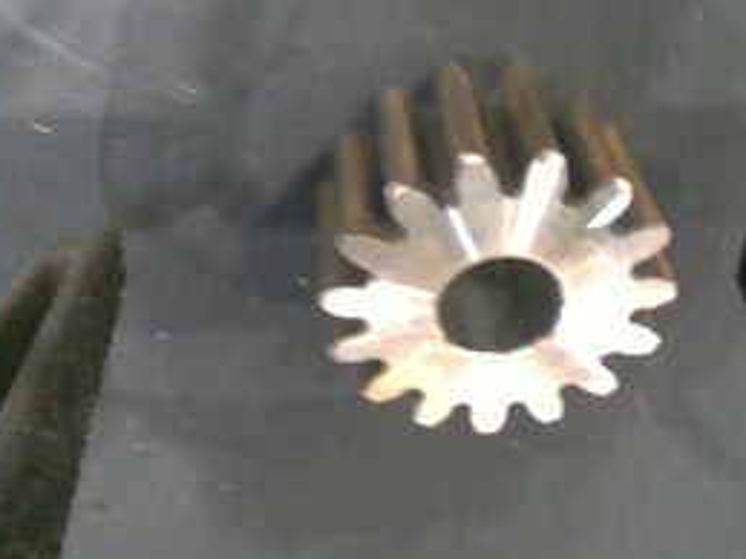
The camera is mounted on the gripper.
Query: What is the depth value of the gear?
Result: 115 mm
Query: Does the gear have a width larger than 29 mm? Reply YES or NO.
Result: YES
